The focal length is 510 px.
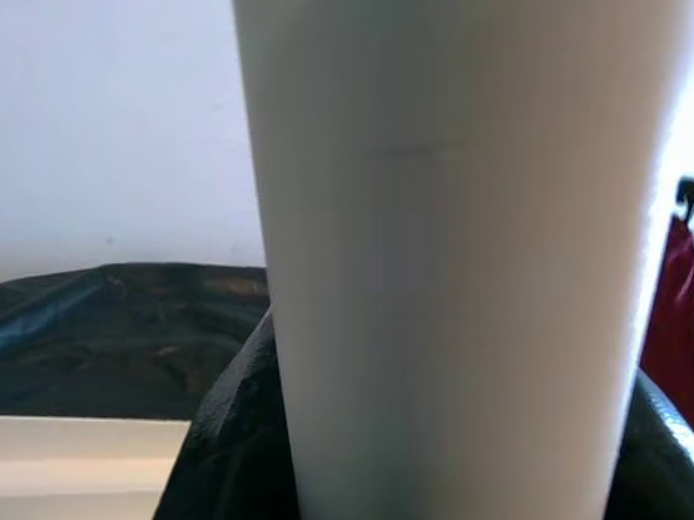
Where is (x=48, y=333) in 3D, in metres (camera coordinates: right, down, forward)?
(-0.248, 0.062, 0.436)

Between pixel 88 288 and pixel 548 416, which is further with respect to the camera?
pixel 88 288

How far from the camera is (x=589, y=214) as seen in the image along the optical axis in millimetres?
50

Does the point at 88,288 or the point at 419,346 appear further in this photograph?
the point at 88,288

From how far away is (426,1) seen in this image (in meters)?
0.044

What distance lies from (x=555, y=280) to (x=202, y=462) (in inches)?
1.68

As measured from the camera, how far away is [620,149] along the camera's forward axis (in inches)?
1.89

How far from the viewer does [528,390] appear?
0.056 meters

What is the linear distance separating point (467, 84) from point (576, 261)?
2.1 cm

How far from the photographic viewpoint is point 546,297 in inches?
2.06

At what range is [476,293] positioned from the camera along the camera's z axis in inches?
2.05

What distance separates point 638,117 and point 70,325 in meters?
0.488

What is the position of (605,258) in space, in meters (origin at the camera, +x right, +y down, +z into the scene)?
(0.027, 0.000, 0.052)

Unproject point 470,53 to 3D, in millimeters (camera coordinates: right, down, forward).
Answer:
(11, -18, 45)

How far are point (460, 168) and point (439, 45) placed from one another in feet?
0.036

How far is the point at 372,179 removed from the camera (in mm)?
51

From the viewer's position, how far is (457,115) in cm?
4.7

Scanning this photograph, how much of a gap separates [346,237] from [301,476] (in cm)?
2.9

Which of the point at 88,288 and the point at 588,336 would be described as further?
the point at 88,288

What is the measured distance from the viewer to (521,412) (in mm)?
57
